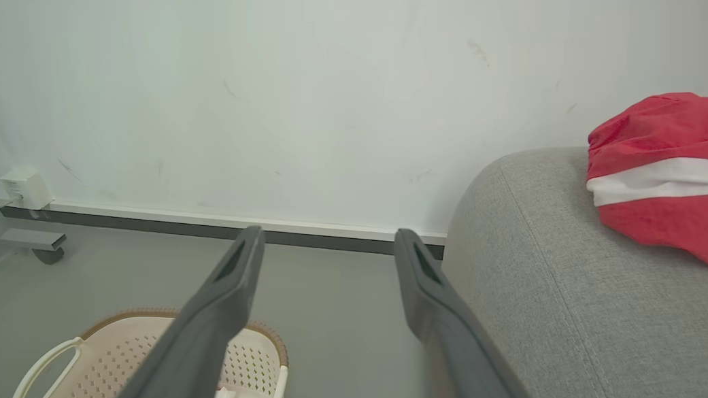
whether the spot at <476, 62> is farther from the viewer than the spot at <239, 254>
Yes or no? -> Yes
Is it more than 30 centimetres from the camera to the spot at <71, 22>? Yes or no? -> Yes
Judging from the image, how far is the spot at <175, 214> from the spot at <127, 228> in cm? -> Around 17.6 centimetres
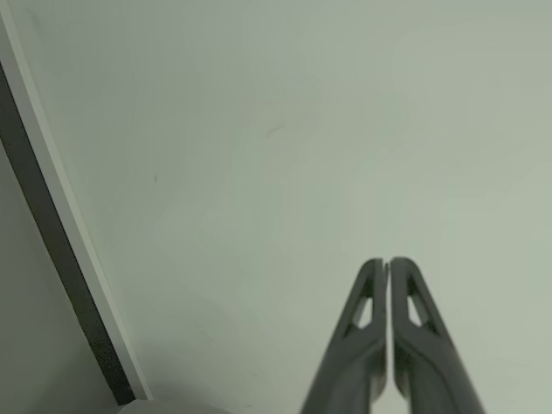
whether the spot at <2, 318> is farther from the viewer than the spot at <150, 29>
Yes or no? -> Yes
Is it more than 100 centimetres from the camera to the spot at <468, 22>? Yes or no? -> No
Judging from the image, how far is the spot at <528, 229> from the spot at <468, 22> in cm? -> Around 30.1 centimetres
